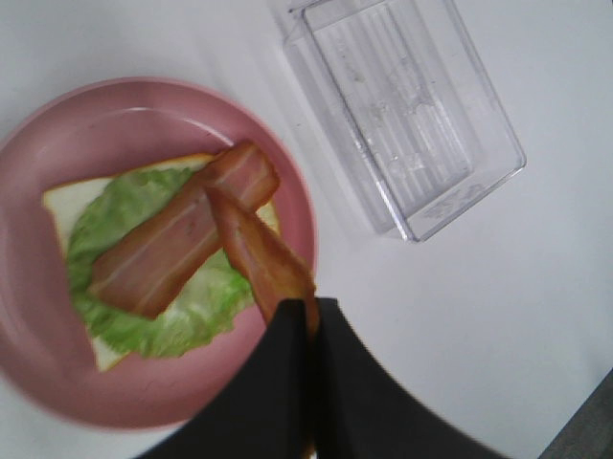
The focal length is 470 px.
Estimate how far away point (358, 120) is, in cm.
38.9
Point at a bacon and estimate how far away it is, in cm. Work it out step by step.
Location: (144, 272)
Edges: (111, 304), (262, 153)
Span in pixels = √((262 - 111)² + (304 - 153)²) = 214 px
True span ≈ 13.5 cm
Distance = focal length × true span / span in pixels = 470 × 13.5 / 214 = 29.6 cm
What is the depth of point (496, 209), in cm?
44.3
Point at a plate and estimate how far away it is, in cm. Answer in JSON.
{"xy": [105, 128], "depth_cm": 30.3}
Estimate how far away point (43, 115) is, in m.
0.272
